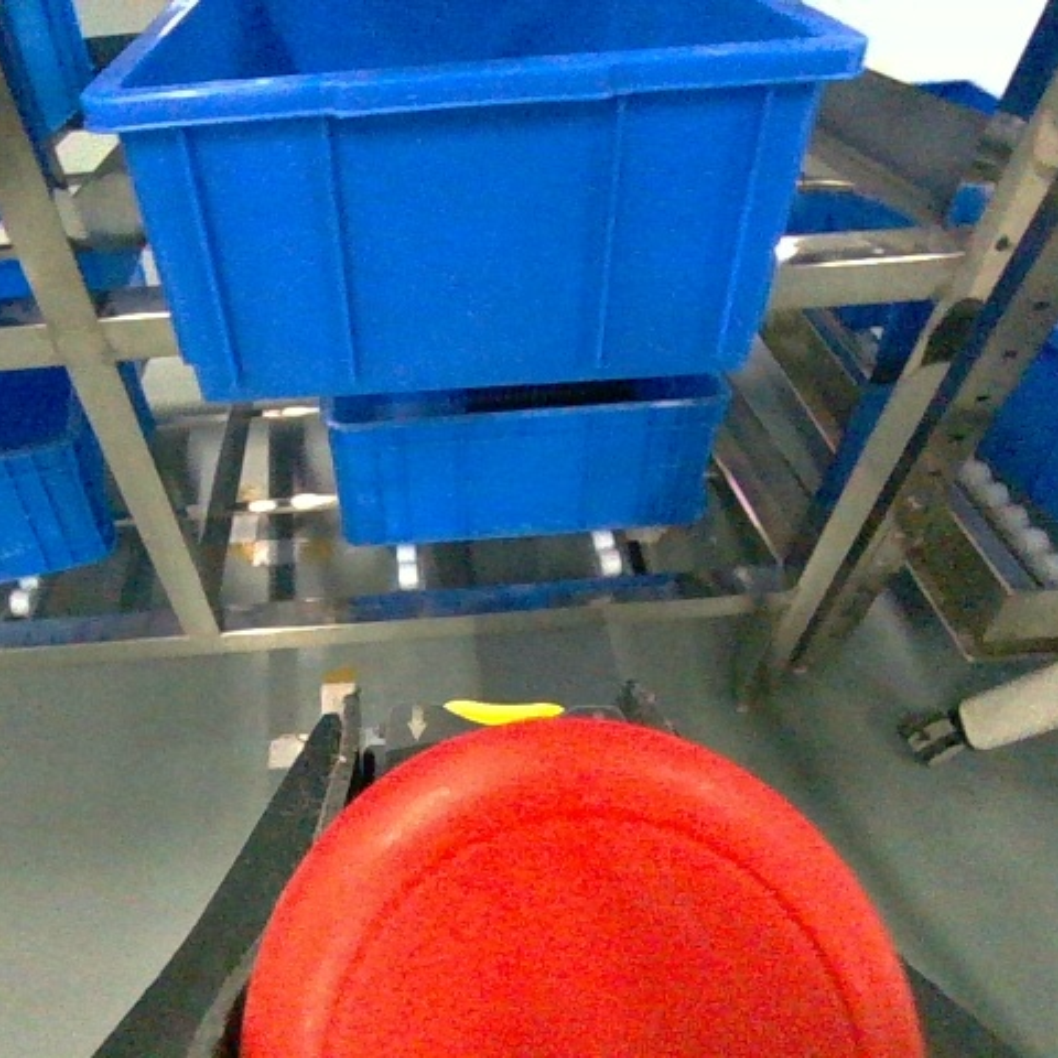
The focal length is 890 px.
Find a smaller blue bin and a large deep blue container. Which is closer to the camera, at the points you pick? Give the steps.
Smaller blue bin: at (532, 461), depth ≈ 95.2 cm
Large deep blue container: at (459, 192), depth ≈ 42.8 cm
Compare the depths: 42.8 < 95.2
Closer to the camera: large deep blue container
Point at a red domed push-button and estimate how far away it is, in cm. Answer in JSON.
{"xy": [556, 887], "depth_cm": 6.1}
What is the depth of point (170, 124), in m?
0.40
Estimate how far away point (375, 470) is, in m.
0.95
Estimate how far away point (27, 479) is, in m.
0.94
